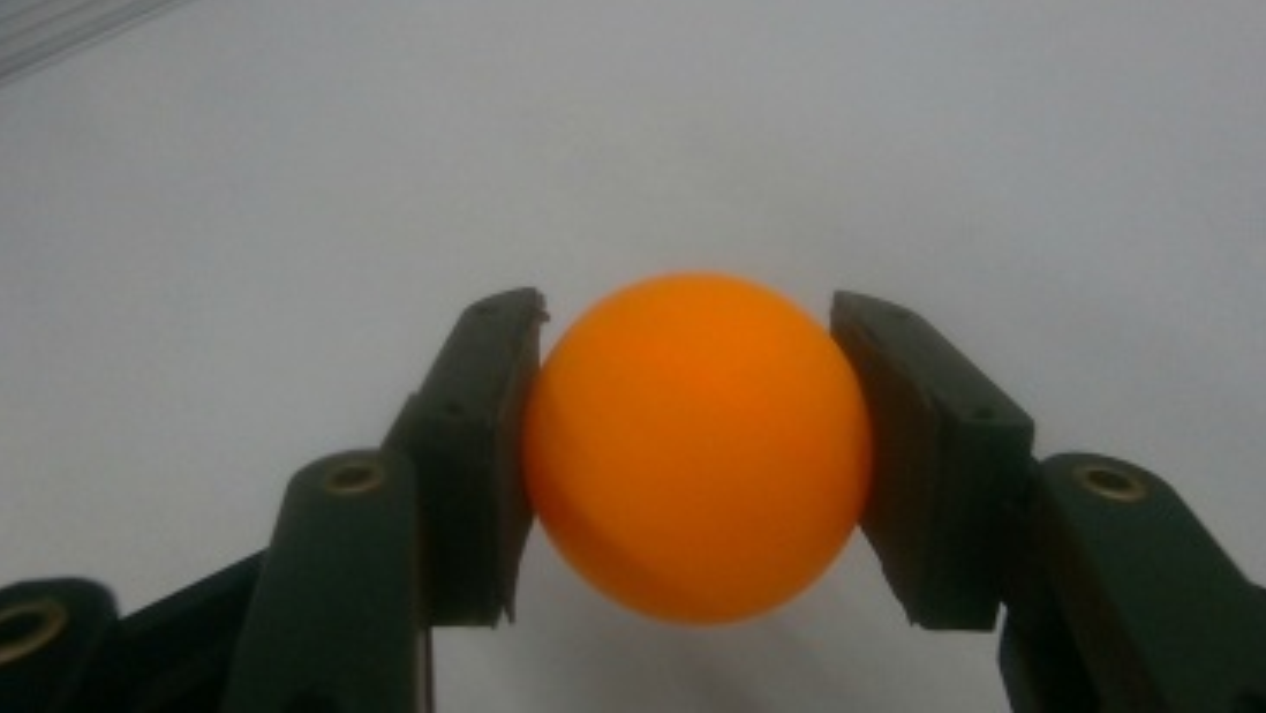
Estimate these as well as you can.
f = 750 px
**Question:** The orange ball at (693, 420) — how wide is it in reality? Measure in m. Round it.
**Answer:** Maybe 0.04 m.

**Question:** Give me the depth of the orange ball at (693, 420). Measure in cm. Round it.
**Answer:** 7 cm.

